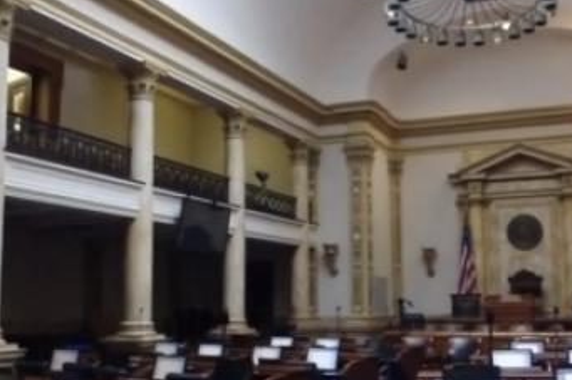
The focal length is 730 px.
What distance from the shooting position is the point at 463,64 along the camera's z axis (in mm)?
18245

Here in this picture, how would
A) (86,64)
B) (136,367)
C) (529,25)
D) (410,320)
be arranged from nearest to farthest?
(136,367)
(529,25)
(86,64)
(410,320)

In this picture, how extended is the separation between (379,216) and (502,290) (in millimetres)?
3458

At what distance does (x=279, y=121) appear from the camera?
15685 mm

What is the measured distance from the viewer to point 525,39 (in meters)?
17.6

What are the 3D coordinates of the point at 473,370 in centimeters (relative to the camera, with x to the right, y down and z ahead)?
(159, 154, 605)

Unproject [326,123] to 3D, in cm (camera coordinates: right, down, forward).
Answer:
(96, -157, 1735)

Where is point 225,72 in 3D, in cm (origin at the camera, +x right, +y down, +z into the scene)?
(-108, -211, 1340)

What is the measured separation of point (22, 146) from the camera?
376 inches

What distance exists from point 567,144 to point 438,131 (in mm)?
3164

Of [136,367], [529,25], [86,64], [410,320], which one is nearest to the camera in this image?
[136,367]

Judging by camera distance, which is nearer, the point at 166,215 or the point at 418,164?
the point at 166,215

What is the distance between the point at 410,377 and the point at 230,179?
5771mm

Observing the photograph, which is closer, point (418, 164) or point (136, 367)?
point (136, 367)

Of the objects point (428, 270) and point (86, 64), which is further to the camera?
point (428, 270)

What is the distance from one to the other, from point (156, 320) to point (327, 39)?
23.1 ft

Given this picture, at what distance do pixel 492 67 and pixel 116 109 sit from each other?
30.6ft

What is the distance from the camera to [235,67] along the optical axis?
1351cm

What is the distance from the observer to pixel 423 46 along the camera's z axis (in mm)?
17289

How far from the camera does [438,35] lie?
449 inches

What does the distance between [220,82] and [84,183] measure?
3.90m

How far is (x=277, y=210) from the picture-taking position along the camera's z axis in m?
15.7

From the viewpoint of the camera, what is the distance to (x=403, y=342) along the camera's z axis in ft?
36.5
